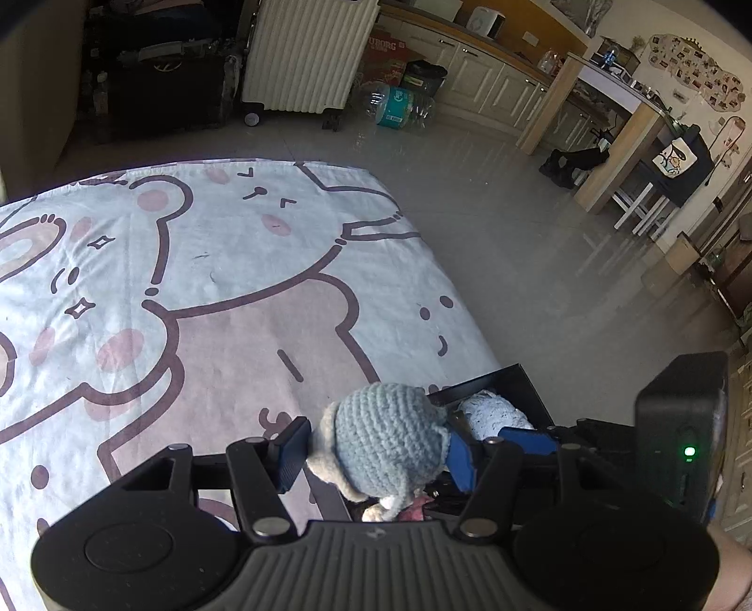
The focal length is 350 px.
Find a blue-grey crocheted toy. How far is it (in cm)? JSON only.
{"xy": [379, 442], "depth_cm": 12.3}
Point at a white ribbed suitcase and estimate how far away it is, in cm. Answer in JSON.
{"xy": [306, 45], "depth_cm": 74.3}
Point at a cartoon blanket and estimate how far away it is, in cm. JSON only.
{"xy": [202, 304], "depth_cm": 30.7}
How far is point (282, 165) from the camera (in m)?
0.471
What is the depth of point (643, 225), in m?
1.642
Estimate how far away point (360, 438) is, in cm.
12.4
